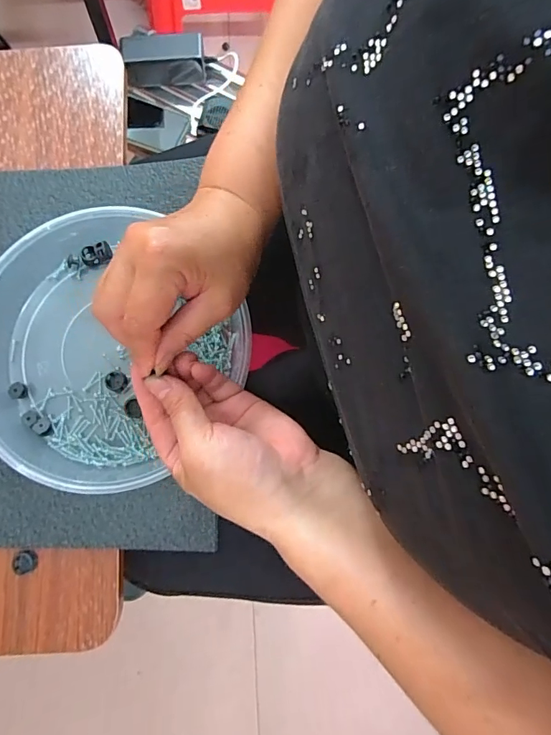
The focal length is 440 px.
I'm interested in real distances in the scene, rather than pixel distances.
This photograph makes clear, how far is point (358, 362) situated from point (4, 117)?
0.483 metres

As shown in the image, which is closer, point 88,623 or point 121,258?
point 121,258

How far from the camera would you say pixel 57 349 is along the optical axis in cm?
37.7

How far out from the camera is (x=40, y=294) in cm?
38.5

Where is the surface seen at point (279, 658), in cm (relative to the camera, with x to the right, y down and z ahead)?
(-0.1, 57.4, 91.7)

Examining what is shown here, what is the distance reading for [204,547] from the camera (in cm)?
34.3

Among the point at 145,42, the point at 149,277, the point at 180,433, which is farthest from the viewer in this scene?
the point at 145,42

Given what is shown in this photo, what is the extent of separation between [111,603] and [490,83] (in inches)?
16.08

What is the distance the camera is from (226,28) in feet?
3.433

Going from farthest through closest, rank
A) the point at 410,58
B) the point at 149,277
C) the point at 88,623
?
the point at 88,623 → the point at 149,277 → the point at 410,58

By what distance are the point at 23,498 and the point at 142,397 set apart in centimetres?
18.2

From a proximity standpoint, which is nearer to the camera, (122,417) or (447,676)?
(447,676)

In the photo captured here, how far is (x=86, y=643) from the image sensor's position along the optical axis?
1.167 feet

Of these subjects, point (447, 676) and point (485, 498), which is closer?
point (485, 498)

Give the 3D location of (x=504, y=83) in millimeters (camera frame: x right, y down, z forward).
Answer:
(66, -84, 129)

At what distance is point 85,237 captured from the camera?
371mm

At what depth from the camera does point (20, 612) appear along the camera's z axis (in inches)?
14.24

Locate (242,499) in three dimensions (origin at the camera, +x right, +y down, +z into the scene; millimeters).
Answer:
(-20, 72, 246)

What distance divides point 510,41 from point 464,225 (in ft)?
0.168

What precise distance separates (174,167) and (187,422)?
256 mm

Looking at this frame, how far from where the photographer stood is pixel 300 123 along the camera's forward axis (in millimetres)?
186

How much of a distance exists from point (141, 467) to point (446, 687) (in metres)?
0.241

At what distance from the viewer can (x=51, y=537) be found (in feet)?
1.174
